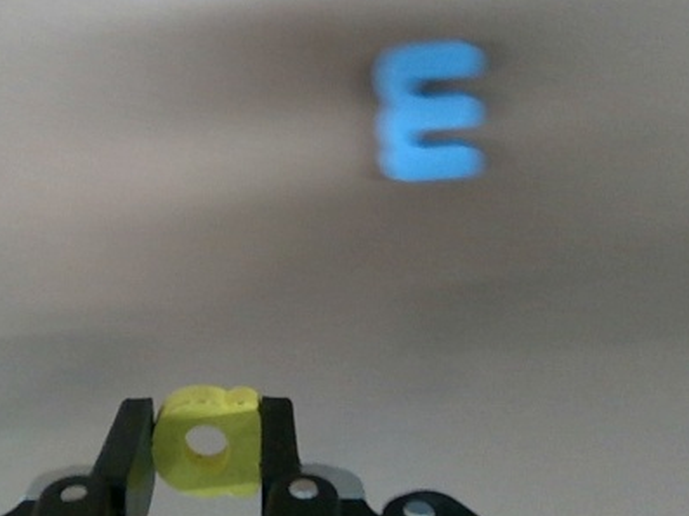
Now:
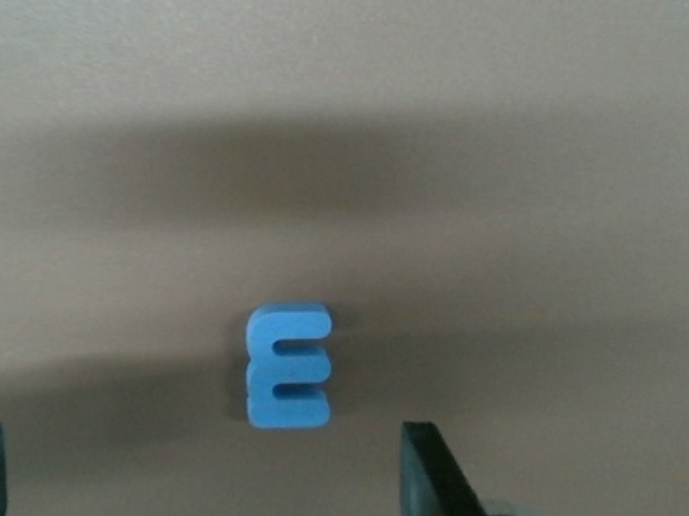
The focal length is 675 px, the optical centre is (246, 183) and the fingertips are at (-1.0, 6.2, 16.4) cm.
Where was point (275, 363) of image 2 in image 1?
[414, 105]
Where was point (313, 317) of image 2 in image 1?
[456, 50]
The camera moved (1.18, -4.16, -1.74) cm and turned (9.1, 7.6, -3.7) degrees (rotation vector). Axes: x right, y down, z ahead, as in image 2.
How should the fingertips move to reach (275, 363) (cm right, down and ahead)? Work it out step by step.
In image 1: (414, 105)
Lens distortion: small
Without the rotation = (414, 105) rotated by (-9.1, -7.6, 3.7) degrees = (322, 221)
Shift in y = 221 - 363 = -142 px
Pixels from centre = 221 - 183 = 38 px
Depth = (focal length × move down - pixels from centre × move ahead) / shift = (675 × (-4.16) - 38 × (-1.74)) / (-142) = (-2808 - (-66.12)) / (-142) = -2741.88 / (-142) = 19.3 cm
Right of the camera = (x - centre x) × depth / focal length = (275 - 246) × 19.3 / 675 = 0.8 cm
Down from the camera = (y - centre y) × depth / focal length = (363 - 183) × 19.3 / 675 = 5.1 cm
From the fingertips = (right, down, depth) - fingertips = (0.8, 5.1, 19.3) - (-1.0, 6.2, 16.4) = (1.8, -1.1, 2.9) cm
Between the fingers? no
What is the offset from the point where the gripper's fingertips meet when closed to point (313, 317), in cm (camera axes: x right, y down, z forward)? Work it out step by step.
In image 1: (456, 50)
Lens distortion: small
Without the rotation = (456, 50) rotated by (-9.1, -7.6, 3.7) degrees = (363, 172)
Shift in y = 172 - 317 = -145 px
Pixels from centre = 172 - 183 = -11 px
Depth = (focal length × move down - pixels from centre × move ahead) / shift = (675 × (-4.16) - (-11) × (-1.74)) / (-145) = (-2808 - 19.14) / (-145) = -2827.14 / (-145) = 19.5 cm
Right of the camera = (x - centre x) × depth / focal length = (313 - 246) × 19.5 / 675 = 1.9 cm
Down from the camera = (y - centre y) × depth / focal length = (317 - 183) × 19.5 / 675 = 3.9 cm
From the fingertips = (right, down, depth) - fingertips = (1.9, 3.9, 19.5) - (-1.0, 6.2, 16.4) = (2.9, -2.3, 3.1) cm
Between the fingers? no
